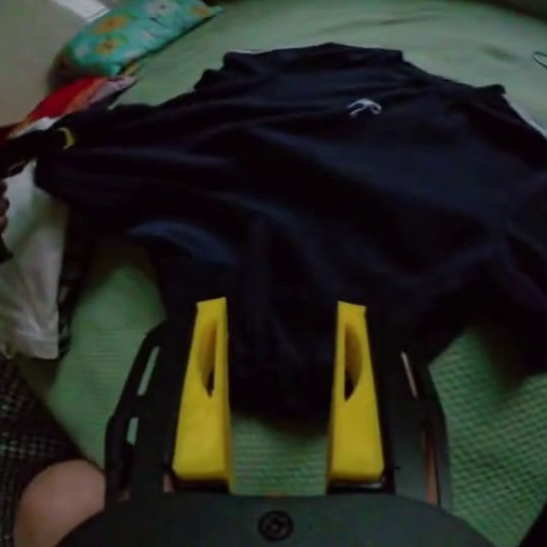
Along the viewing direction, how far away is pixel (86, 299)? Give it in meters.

0.361

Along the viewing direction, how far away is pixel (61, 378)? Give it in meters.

0.325

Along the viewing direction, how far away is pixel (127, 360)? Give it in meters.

0.292

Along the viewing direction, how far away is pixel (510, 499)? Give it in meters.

0.118

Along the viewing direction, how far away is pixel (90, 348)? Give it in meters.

0.323

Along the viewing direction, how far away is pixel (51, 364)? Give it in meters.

0.343

